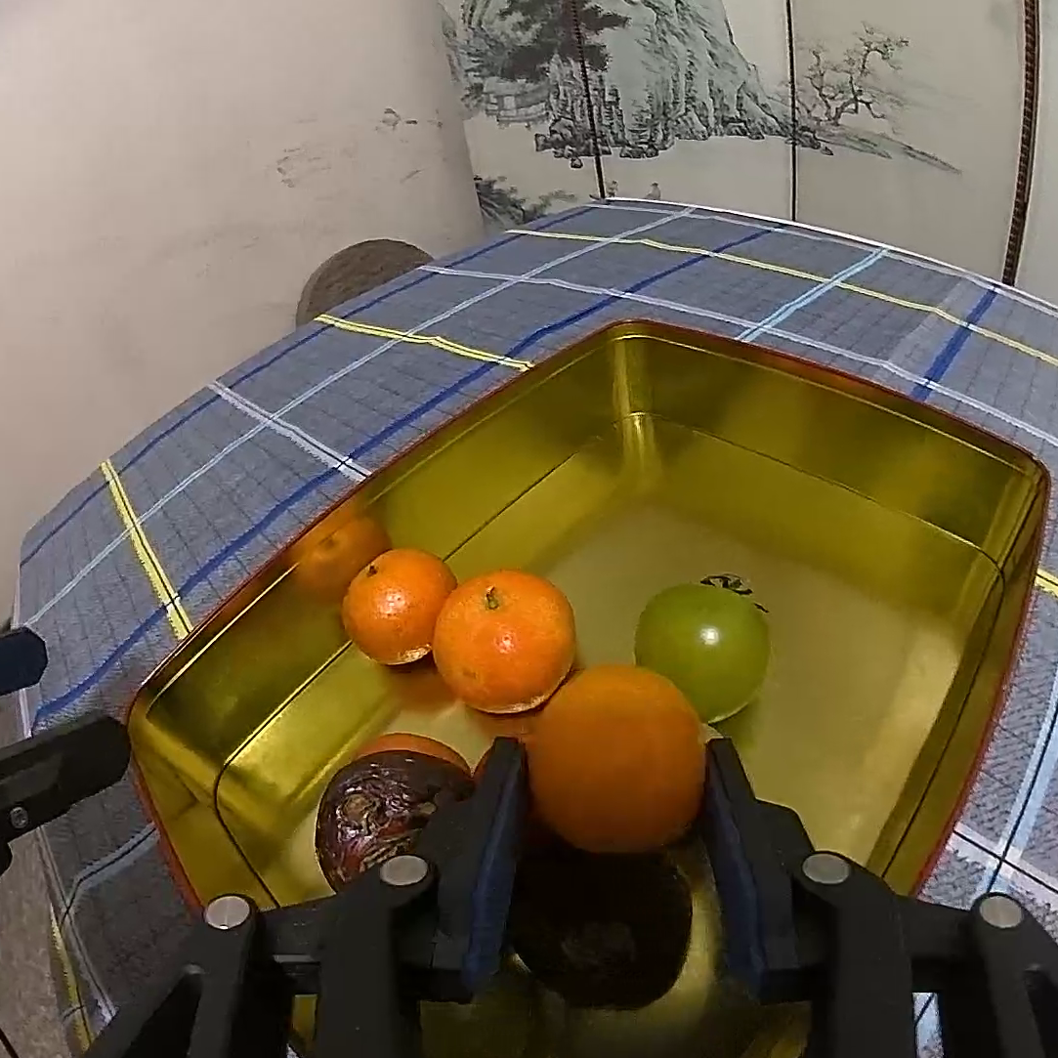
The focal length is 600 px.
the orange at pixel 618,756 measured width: 3 cm.
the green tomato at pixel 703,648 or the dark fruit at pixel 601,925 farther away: The green tomato.
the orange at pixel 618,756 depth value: 10 cm.
